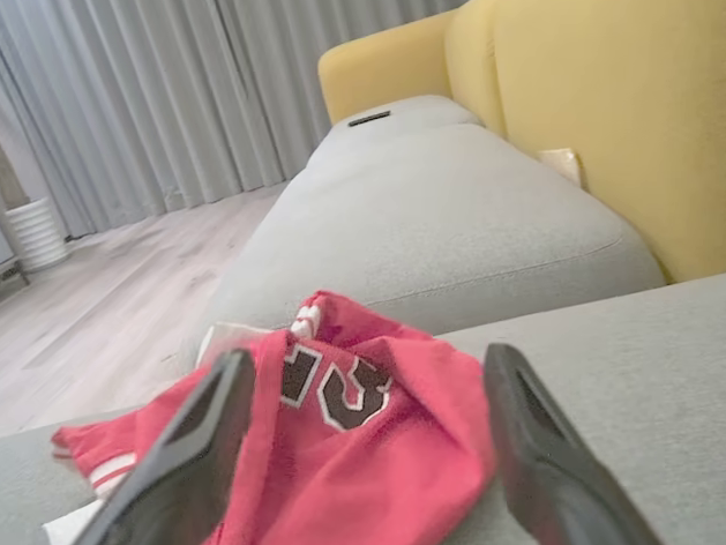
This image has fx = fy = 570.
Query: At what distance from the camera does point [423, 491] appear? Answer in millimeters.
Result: 229 mm.
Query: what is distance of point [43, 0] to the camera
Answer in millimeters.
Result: 3563 mm.
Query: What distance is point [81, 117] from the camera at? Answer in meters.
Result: 3.782 m.
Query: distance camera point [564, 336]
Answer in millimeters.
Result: 375 mm.
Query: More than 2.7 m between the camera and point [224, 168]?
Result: Yes.
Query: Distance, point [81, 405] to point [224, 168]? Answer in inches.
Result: 106.0 in.
